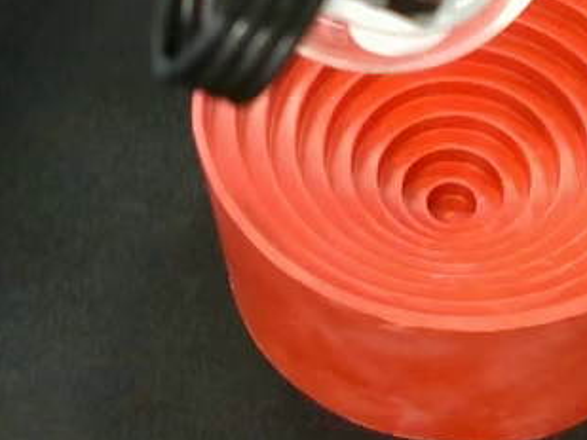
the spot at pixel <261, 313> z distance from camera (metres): 0.210
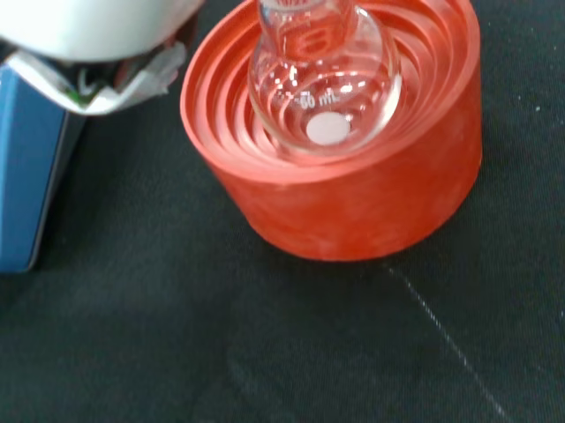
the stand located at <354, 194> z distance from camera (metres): 0.150
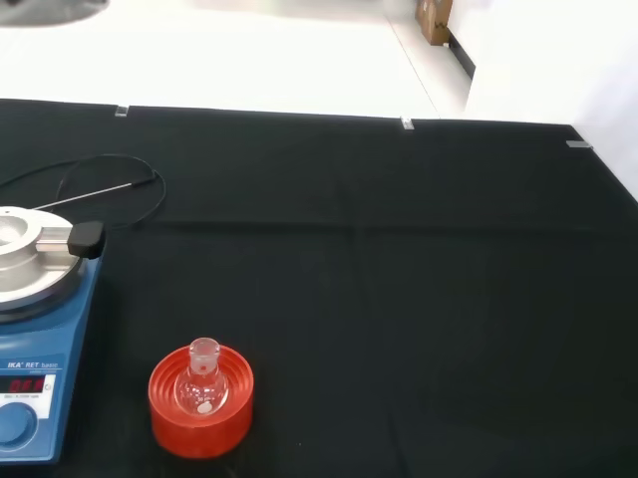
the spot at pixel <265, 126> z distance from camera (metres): 1.045
